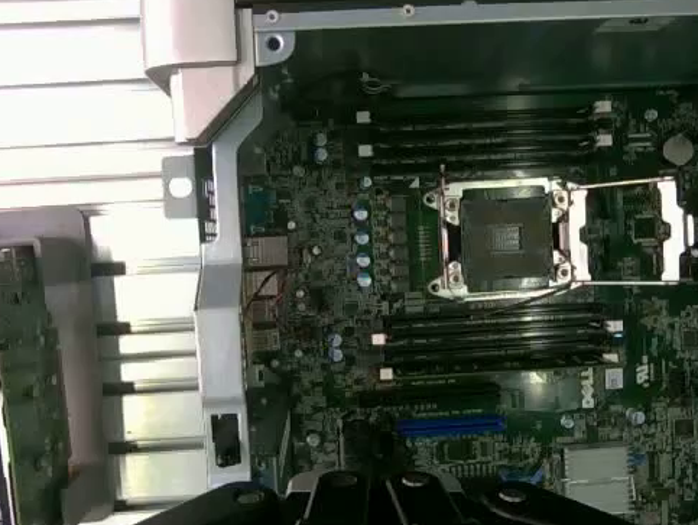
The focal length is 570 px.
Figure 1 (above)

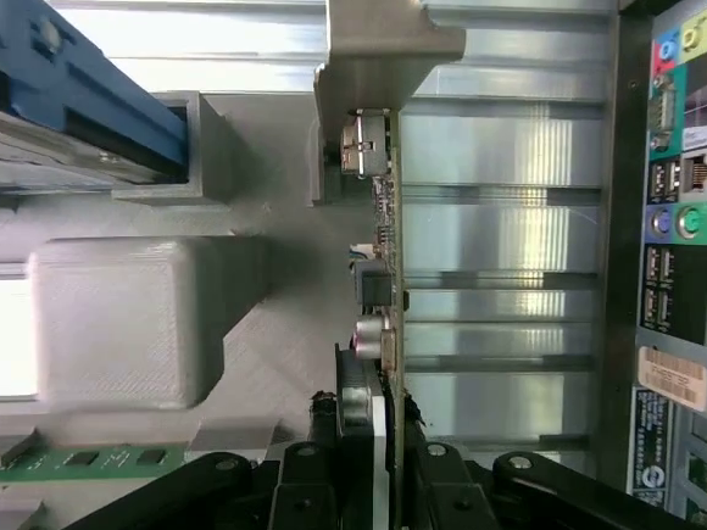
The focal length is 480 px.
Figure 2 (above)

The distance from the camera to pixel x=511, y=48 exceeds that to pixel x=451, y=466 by 0.119 m.
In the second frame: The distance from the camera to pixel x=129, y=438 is 0.216 m.
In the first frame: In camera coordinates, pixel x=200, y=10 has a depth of 0.205 m.
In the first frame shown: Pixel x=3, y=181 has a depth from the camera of 0.369 m.
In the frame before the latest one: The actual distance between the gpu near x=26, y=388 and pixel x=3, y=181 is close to 0.146 m.
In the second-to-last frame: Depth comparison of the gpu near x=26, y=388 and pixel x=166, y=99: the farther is pixel x=166, y=99.
